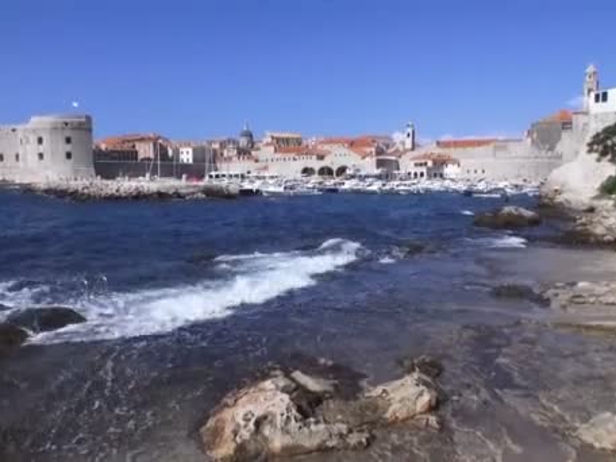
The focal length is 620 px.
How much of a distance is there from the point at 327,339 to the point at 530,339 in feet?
8.69

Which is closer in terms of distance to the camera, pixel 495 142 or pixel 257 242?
pixel 257 242

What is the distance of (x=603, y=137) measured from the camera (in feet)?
111

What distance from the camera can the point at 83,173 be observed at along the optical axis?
62473 mm

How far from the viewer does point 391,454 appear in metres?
5.12

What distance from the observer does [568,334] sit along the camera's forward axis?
838 cm

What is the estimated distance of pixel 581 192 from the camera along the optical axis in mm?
35302

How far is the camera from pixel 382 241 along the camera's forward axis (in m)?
20.7

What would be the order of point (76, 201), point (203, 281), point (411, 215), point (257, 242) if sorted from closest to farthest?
1. point (203, 281)
2. point (257, 242)
3. point (411, 215)
4. point (76, 201)

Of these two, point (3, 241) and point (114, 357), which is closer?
point (114, 357)

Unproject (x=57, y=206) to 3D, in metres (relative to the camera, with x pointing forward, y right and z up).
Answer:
(39.73, -16.35, 1.63)

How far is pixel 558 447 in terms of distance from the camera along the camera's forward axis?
17.0 ft

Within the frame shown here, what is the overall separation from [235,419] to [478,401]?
2438 millimetres

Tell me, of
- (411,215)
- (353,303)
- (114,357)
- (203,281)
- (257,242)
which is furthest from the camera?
(411,215)

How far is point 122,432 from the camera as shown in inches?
218

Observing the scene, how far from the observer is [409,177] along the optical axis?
7615 centimetres

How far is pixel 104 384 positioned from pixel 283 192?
49.2 meters

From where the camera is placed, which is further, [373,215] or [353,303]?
[373,215]

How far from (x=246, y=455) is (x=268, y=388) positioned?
0.93 metres

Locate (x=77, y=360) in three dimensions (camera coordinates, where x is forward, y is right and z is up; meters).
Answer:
(7.49, -2.83, -1.59)

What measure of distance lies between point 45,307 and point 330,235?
13.5m

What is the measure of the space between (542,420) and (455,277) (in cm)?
754

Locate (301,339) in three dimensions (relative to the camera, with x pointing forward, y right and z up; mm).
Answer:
(8544, -87, -1499)
